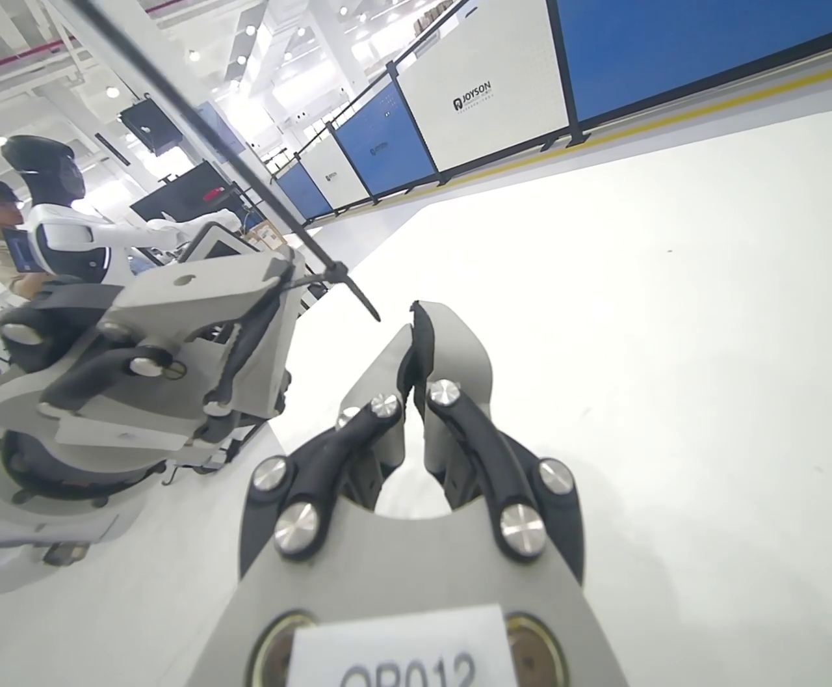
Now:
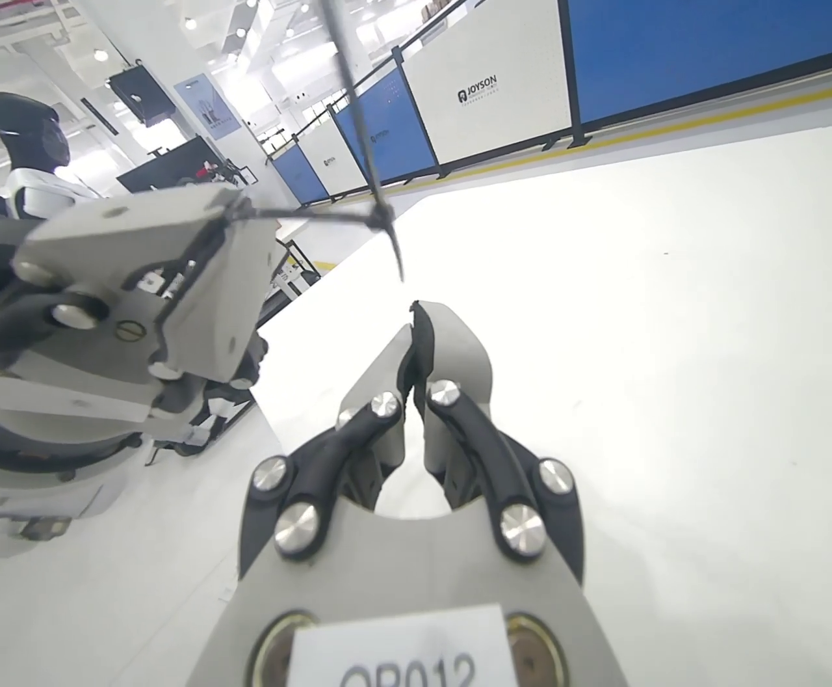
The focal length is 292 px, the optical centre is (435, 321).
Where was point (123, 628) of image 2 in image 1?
[149, 648]
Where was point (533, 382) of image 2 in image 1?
[539, 384]
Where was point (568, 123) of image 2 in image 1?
[565, 123]
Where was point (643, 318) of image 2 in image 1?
[647, 313]
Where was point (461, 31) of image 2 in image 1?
[454, 41]
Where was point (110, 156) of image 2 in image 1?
[123, 186]
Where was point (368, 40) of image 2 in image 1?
[363, 57]
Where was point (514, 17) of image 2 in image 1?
[504, 24]
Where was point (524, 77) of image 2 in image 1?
[518, 81]
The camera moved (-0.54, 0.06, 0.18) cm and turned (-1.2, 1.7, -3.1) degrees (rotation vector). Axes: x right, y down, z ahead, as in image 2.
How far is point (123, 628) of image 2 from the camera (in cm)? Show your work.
Same point in image 1: (149, 648)
Lens distortion: too large to triangulate
Depth by eye ≈ 100.7 cm
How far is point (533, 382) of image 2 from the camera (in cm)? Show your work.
Same point in image 1: (539, 384)
Lens distortion: small
With the camera's turn undone = (539, 384) rotated by (1.2, -1.7, 3.1) degrees = (526, 382)
Shift in x = 526 − 533 = -7 px, too small to triangulate
Depth by eye ≈ 23.6 cm
